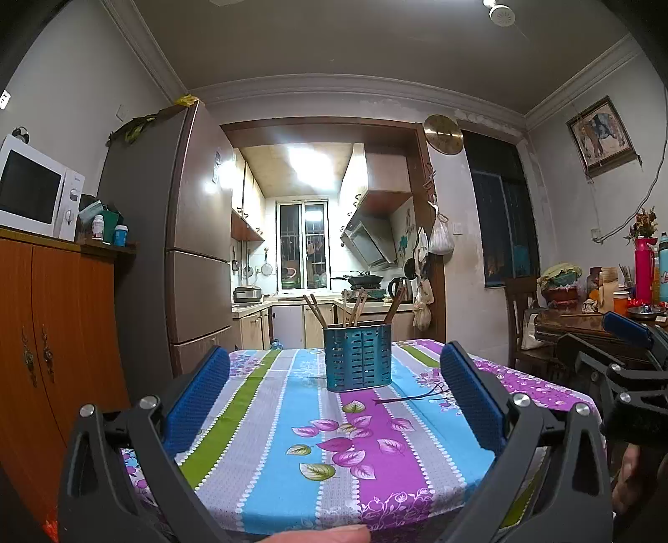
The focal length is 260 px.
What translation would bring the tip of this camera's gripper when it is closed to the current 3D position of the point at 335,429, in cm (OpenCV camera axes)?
(0.2, 20.4, 22.0)

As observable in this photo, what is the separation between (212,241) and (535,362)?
82.65 inches

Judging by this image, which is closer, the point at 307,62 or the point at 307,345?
the point at 307,62

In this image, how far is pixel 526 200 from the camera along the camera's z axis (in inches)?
72.97

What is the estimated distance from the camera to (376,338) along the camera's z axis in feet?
1.729

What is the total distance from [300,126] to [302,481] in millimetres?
1897

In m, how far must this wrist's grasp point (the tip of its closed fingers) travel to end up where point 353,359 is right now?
0.411

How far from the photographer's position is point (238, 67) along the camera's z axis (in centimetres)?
131.8

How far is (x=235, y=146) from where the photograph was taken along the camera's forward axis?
177.1 centimetres

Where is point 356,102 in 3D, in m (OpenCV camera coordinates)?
(0.165, -1.323, 1.618)

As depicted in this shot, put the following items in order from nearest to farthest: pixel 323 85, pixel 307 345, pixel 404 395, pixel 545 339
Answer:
pixel 404 395, pixel 545 339, pixel 323 85, pixel 307 345

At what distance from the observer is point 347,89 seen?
1.584 m

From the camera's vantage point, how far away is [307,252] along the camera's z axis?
151.81 inches

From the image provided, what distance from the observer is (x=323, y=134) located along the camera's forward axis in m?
1.722

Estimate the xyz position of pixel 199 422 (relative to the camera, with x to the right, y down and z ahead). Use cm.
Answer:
(-5.3, 5.7, 7.8)

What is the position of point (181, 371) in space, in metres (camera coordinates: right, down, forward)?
(-0.570, 0.356, 0.787)

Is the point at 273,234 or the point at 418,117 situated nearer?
the point at 418,117

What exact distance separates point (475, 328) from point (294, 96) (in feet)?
7.112

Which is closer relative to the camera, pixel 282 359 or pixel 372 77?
pixel 282 359

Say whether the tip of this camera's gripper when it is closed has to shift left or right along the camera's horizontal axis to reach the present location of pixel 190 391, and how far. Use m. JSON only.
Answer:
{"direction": "left", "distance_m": 0.053}

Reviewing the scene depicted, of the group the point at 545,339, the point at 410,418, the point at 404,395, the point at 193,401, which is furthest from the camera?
the point at 545,339

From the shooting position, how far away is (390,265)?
2556mm

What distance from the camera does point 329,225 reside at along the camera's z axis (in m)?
3.874

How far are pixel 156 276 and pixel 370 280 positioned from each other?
194.1 centimetres

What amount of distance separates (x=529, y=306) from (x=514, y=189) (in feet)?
3.506

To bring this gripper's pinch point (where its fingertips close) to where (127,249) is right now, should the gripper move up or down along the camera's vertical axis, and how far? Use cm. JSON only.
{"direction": "up", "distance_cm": 13.7}

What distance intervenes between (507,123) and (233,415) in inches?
114.10
